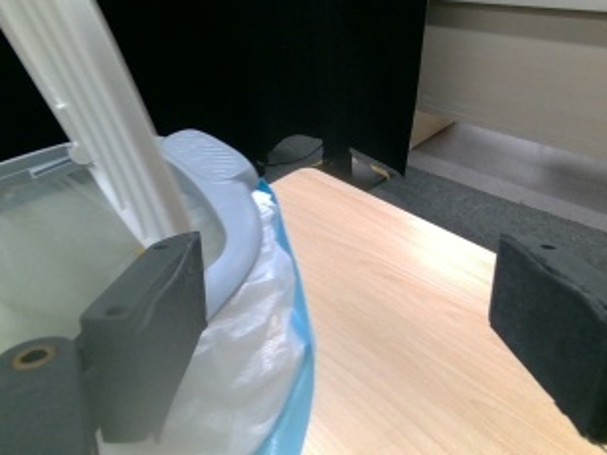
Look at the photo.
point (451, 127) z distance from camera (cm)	222.3
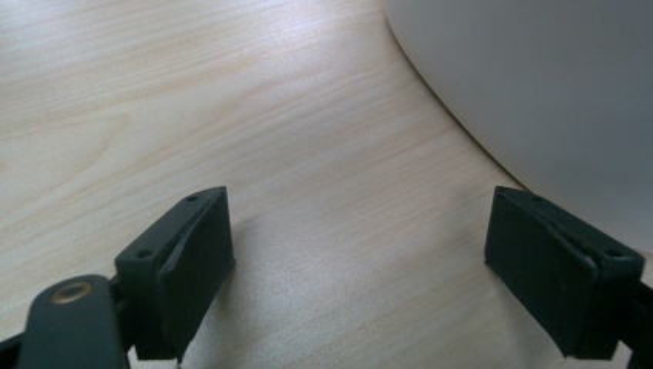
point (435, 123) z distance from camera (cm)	13.4
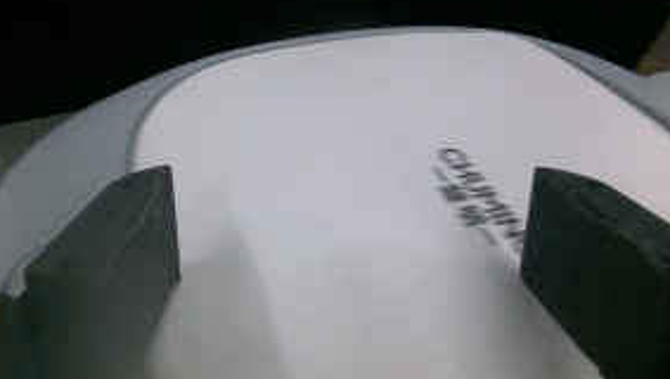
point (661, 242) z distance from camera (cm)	7.5
